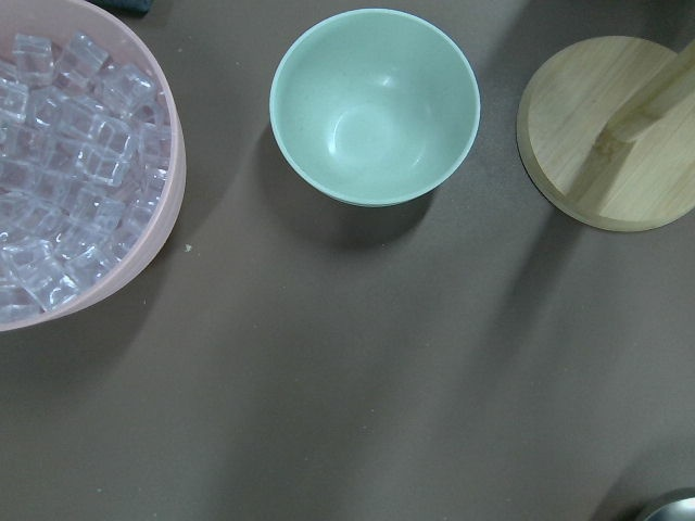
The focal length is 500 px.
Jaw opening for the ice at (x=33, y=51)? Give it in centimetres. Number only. 2.3
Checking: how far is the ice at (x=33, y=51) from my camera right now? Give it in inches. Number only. 12.6
